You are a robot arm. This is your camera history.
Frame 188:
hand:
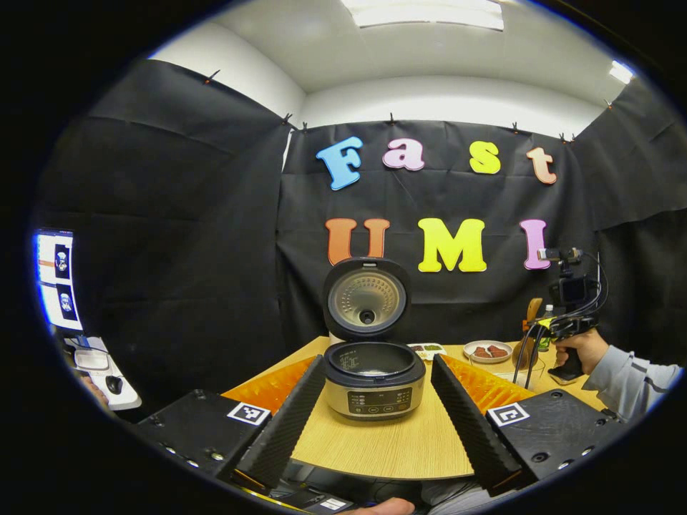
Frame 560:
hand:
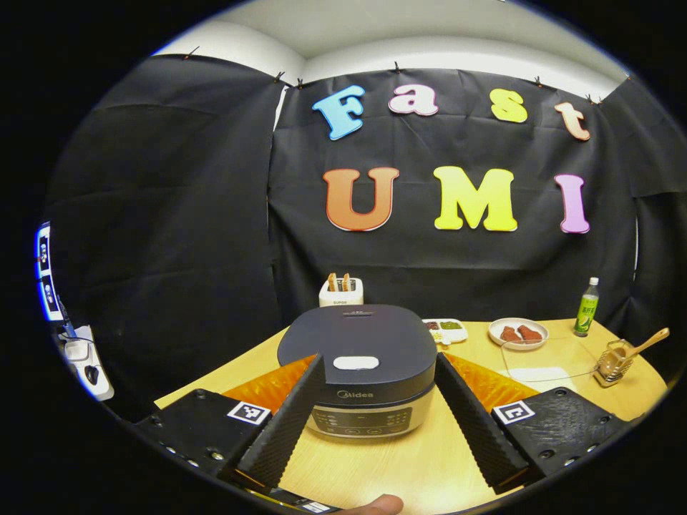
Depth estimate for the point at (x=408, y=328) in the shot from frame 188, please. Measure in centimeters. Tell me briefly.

Depth: 99.2 cm.

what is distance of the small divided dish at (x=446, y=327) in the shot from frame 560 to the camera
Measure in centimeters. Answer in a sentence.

That's 62.7 cm.

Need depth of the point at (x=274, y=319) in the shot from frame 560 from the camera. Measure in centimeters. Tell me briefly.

Maybe 101.7 cm.

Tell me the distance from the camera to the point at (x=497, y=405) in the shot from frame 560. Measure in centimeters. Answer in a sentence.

The point at (x=497, y=405) in the shot from frame 560 sits about 6.2 cm away.

